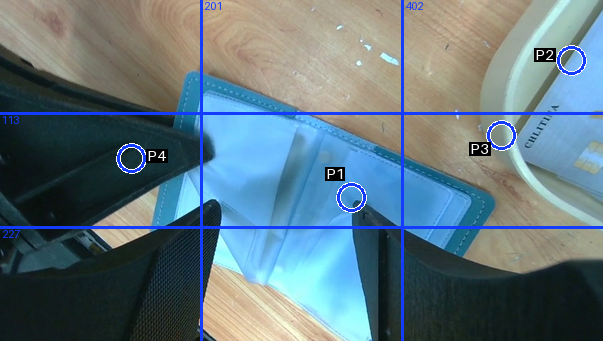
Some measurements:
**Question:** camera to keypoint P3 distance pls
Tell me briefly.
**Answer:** Somewhere near 96 millimeters.

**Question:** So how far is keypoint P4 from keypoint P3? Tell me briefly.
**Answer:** Roughly 149 millimeters in a straight line.

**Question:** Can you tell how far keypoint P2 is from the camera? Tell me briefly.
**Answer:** Roughly 112 millimeters.

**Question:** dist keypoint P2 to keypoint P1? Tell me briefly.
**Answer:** That's roughly 100 millimeters.

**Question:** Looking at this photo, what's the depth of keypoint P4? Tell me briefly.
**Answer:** Somewhere near 141 millimeters.

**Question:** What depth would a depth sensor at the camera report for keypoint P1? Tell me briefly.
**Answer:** About 152 millimeters from the camera.

